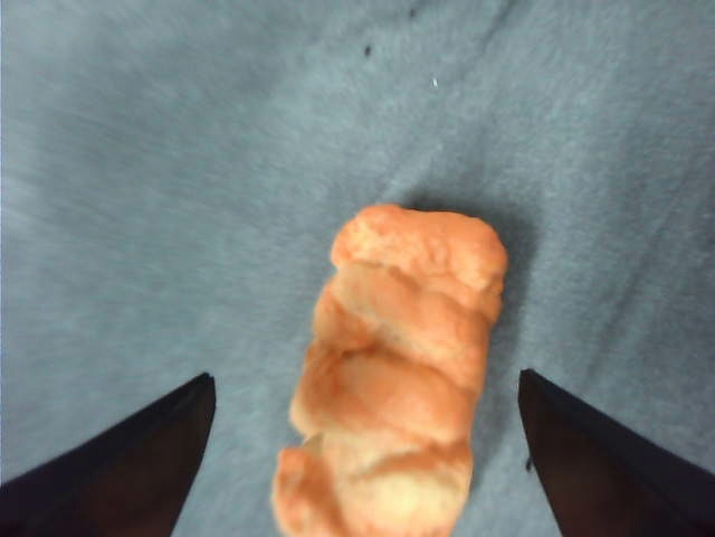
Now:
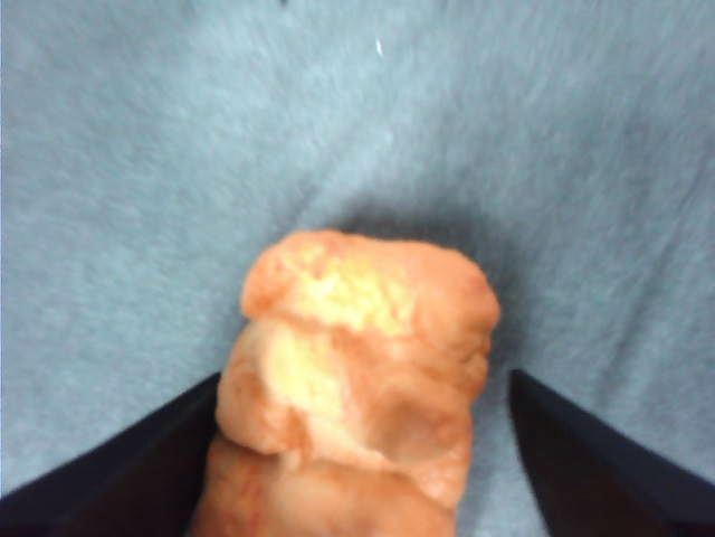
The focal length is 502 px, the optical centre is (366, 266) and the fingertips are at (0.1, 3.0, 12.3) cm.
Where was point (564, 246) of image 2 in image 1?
[576, 227]
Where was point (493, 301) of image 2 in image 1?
[505, 253]
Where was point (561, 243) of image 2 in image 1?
[574, 225]
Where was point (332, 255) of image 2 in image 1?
[391, 218]
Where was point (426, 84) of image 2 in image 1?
[468, 107]
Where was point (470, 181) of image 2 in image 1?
[502, 178]
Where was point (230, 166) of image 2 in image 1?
[326, 170]
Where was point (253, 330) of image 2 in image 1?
[338, 275]
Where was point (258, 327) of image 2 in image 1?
[342, 271]
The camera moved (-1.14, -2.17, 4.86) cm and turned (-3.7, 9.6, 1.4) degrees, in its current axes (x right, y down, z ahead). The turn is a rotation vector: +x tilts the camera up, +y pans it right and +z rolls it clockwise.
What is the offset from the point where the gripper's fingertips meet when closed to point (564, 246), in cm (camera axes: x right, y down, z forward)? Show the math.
In image 1: (576, 227)
Lens distortion: small
Without the rotation = (576, 227) rotated by (3.7, -9.6, -1.4) degrees = (483, 193)
Parallax in x = 483 − 564 = -81 px
Pixels from centre = 483 − 366 = 117 px
Depth = (focal length × move right − pixels from centre × move ahead) ÷ parallax = (502 × (-1.14) − 117 × 4.86) ÷ (-81) = (-572.28 − 568.62) ÷ (-81) = -1140.9 ÷ (-81) = 14.1 cm
Right of the camera = (x − centre x) × depth ÷ focal length = (564 − 366) × 14.1 ÷ 502 = 5.6 cm
Down from the camera = (y − centre y) × depth ÷ focal length = (246 − 266) × 14.1 ÷ 502 = -0.6 cm
Offset = (right, down, depth) − fingertips = (5.6, -0.6, 14.1) − (0.1, 3.0, 12.3) = (5.5, -3.6, 1.8) cm
Between the fingers? no
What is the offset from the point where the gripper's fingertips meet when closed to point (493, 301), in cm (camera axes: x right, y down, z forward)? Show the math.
In image 1: (505, 253)
Lens distortion: small
Without the rotation = (505, 253) rotated by (3.7, -9.6, -1.4) degrees = (417, 219)
Parallax in y = 219 − 301 = -82 px
Pixels from centre = 219 − 266 = -47 px
Depth = (focal length × move down − pixels from centre × move ahead) ÷ parallax = (502 × (-2.17) − (-47) × 4.86) ÷ (-82) = (-1089.34 − (-228.42)) ÷ (-82) = -860.92 ÷ (-82) = 10.5 cm
Right of the camera = (x − centre x) × depth ÷ focal length = (493 − 366) × 10.5 ÷ 502 = 2.7 cm
Down from the camera = (y − centre y) × depth ÷ focal length = (301 − 266) × 10.5 ÷ 502 = 0.7 cm
Offset = (right, down, depth) − fingertips = (2.7, 0.7, 10.5) − (0.1, 3.0, 12.3) = (2.6, -2.3, -1.8) cm
Between the fingers? no
